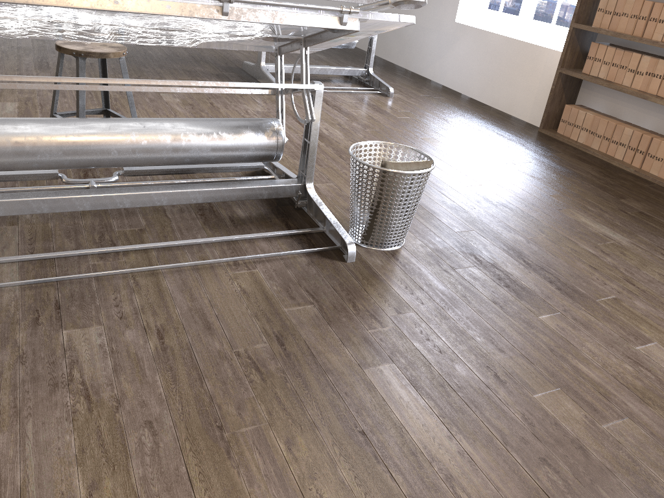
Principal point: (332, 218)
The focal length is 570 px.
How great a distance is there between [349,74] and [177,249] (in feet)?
11.1

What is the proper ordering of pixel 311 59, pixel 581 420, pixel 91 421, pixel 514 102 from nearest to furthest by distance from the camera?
1. pixel 91 421
2. pixel 581 420
3. pixel 514 102
4. pixel 311 59

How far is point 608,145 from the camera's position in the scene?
410cm

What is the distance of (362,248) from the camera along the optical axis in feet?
7.71

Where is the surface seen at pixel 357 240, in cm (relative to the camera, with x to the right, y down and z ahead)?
(11, 9, 237)

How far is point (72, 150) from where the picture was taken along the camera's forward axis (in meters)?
2.16

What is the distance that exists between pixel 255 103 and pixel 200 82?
2.06 metres

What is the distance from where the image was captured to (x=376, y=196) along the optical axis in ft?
7.31

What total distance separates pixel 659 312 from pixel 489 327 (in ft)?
2.52

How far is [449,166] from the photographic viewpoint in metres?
3.46

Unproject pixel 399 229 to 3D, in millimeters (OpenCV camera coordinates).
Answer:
(272, 41, 2326)

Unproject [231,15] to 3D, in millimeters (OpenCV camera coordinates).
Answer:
(-303, -611, 1728)

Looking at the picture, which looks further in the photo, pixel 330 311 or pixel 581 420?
pixel 330 311

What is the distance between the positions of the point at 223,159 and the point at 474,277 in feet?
3.79

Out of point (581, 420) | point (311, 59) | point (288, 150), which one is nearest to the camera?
point (581, 420)

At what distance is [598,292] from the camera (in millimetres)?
2292

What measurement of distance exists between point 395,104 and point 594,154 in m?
1.55

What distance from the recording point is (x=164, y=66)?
15.7 ft

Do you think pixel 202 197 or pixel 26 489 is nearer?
pixel 26 489

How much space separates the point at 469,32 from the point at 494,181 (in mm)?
2522

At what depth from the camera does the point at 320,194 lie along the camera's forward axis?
110 inches

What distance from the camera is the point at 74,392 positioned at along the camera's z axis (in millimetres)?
1444

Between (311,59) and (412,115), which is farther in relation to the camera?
(311,59)
